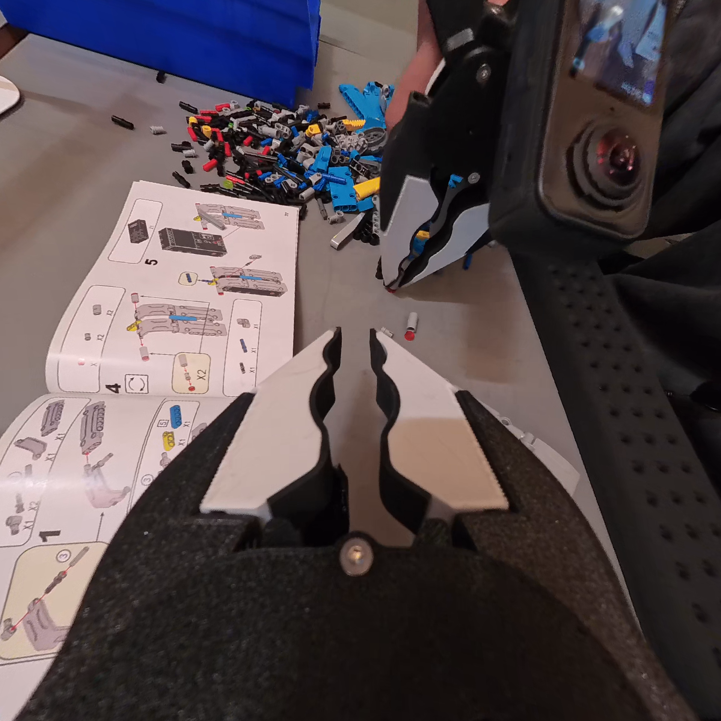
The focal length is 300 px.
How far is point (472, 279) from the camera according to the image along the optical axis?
30.2 cm

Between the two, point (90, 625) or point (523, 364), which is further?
point (523, 364)

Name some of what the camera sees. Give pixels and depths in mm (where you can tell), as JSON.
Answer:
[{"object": "blue bin", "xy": [195, 42], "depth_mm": 297}, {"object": "small grey connector", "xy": [387, 331]}, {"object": "open instruction booklet", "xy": [175, 292], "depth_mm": 199}]

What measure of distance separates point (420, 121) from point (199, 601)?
0.597 ft

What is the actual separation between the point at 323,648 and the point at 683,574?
0.278 m

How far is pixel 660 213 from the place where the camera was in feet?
1.035

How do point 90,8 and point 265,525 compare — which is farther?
point 90,8

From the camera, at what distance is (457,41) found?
11.8 cm

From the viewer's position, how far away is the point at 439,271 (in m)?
0.292

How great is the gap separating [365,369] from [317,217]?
0.521ft

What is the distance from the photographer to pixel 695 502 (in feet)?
0.728

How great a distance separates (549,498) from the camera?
0.213 feet

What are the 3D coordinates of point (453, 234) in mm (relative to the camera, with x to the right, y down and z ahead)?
(60, -82, 198)

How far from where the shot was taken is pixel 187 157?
0.274 m

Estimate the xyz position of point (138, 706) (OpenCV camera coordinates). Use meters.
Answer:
(-0.027, 0.043, 0.037)

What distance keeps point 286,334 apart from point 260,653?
6.94 inches

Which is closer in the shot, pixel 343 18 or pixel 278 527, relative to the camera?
pixel 278 527

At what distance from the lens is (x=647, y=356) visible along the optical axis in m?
0.308
